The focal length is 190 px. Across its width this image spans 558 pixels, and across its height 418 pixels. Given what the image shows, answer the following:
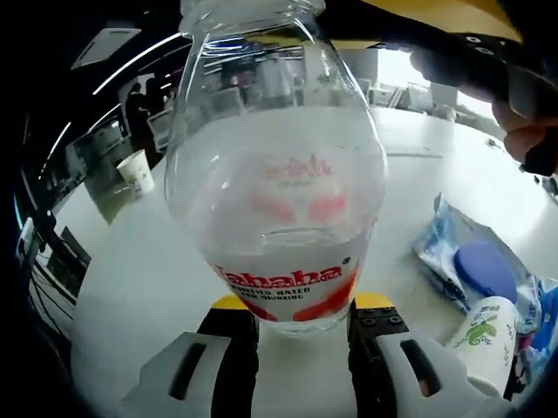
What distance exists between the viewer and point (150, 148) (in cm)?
207.2

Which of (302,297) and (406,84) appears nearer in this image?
(302,297)

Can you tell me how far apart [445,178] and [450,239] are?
0.184 metres

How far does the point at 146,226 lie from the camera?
0.213 m

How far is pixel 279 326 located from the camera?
82 millimetres

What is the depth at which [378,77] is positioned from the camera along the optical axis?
9.734 feet

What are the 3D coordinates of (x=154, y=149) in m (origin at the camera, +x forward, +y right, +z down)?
(2.076, -2.180, -1.004)

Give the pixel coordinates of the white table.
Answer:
(131, 287)

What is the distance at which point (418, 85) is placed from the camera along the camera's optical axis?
1408 mm

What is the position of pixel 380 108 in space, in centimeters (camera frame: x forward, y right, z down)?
(75.9, 42.6, -54.3)

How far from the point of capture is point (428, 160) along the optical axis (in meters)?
0.308

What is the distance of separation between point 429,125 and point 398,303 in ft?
2.619

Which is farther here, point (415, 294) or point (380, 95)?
point (380, 95)

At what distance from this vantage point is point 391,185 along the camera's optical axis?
0.243 meters

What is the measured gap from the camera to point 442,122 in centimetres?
70.2

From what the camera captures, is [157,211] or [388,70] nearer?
[157,211]

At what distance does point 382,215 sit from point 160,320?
10.23 inches

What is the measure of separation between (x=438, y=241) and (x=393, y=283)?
0.069 m
